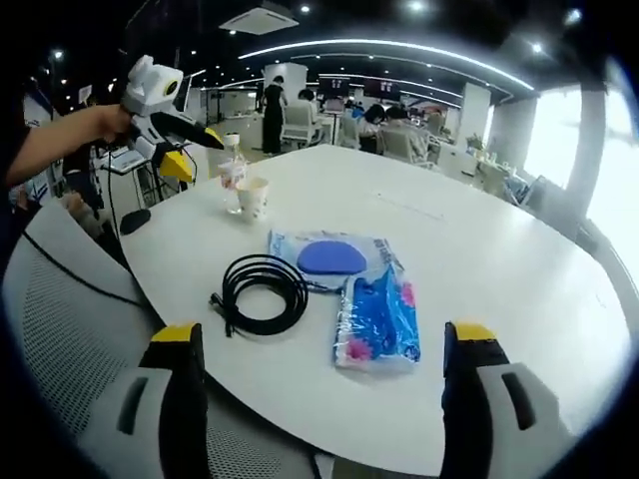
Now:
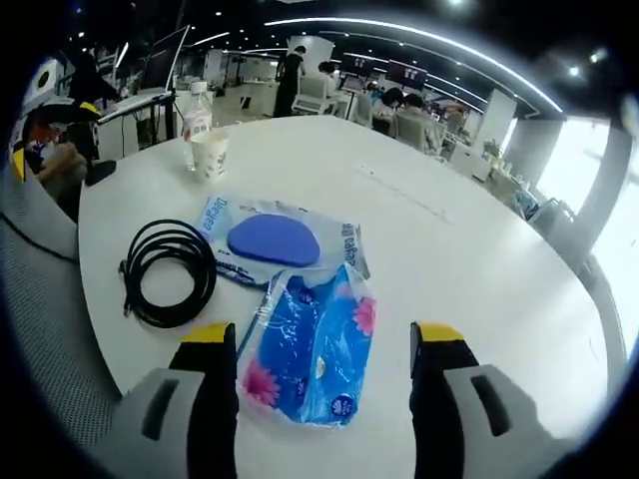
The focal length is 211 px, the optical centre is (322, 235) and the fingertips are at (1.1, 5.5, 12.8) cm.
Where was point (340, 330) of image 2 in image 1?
[397, 307]
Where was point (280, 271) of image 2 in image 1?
[346, 278]
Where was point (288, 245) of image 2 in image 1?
[343, 260]
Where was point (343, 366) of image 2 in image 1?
[405, 328]
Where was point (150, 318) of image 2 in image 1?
[254, 333]
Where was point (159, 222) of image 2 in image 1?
[244, 257]
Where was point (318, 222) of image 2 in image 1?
[356, 240]
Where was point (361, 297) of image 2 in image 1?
[403, 283]
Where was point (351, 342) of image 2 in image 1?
[405, 313]
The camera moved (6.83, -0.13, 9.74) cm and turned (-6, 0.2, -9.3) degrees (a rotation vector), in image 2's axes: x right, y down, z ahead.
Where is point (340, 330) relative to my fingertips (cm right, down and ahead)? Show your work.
Match in image 1: (397, 307)
Lens distortion: too large to triangulate
Estimated depth: about 15.8 cm
Right of the camera: about 1.5 cm
Down from the camera: about 7.7 cm
From the fingertips = (right, down, depth) - fingertips = (1.5, 7.7, 15.8) - (1.1, 5.5, 12.8) = (0.4, 2.2, 3.0) cm
Would closing now pinch that exact spot? no
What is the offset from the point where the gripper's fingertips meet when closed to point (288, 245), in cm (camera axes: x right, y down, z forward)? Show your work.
Match in image 1: (343, 260)
Lens distortion: small
With the camera's turn undone = (343, 260) rotated by (6, -0.2, 9.3) degrees = (340, 241)
Parallax in x = 340 - 288 = 52 px
Pixels from centre = 340 - 322 = 18 px
Depth = (focal length * move right - pixels from centre * move ahead) / parallax = (211 * 6.83 - 18 * 9.74) / 52 = (1441.13 - 175.32) / 52 = 1265.81 / 52 = 24.3 cm
Right of the camera = (x - centre x) * depth / focal length = (288 - 322) * 24.3 / 211 = -3.9 cm
Down from the camera = (y - centre y) * depth / focal length = (245 - 235) * 24.3 / 211 = 1.2 cm
From the fingertips = (right, down, depth) - fingertips = (-3.9, 1.2, 24.3) - (1.1, 5.5, 12.8) = (-5.0, -4.3, 11.5) cm
Would closing now pinch that exact spot? no
